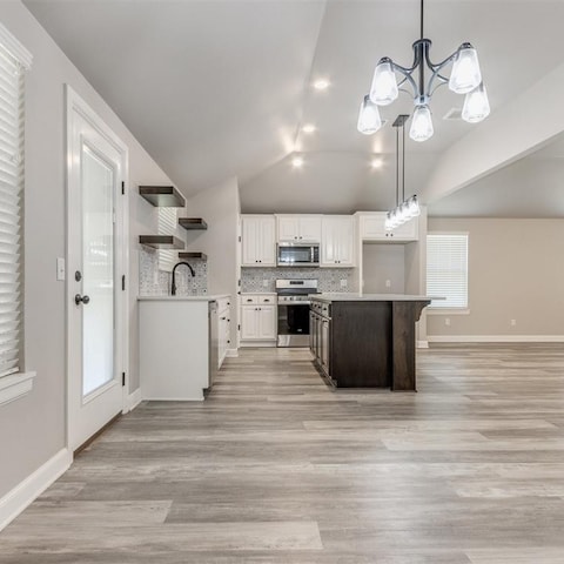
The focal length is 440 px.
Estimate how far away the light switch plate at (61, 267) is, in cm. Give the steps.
Opposite edges: (60, 257), (60, 280)
Physical size ≈ 12.4 cm
Apparent size = 280 − 257 = 23 px
Distance = focal length × physical size ÷ apparent size = 440 × 12.4 ÷ 23 = 237.2 cm
